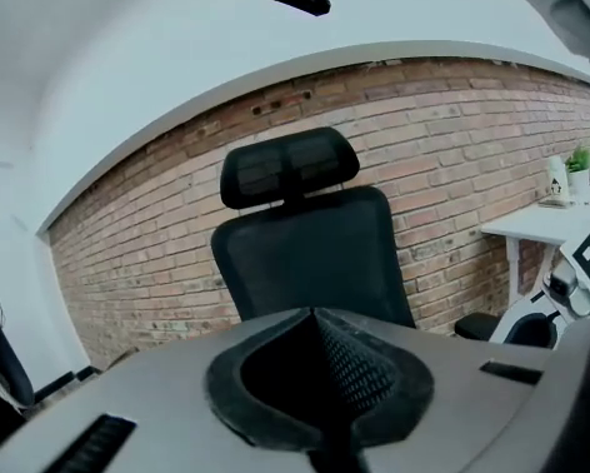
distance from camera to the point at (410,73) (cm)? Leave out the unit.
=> 48.7
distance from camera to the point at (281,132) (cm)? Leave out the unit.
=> 59.9
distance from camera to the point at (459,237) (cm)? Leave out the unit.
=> 53.7
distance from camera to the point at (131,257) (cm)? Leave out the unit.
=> 78.0
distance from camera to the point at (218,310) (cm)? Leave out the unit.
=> 72.0
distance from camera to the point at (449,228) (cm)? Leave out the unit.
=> 54.1
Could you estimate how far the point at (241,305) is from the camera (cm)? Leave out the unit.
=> 47.4
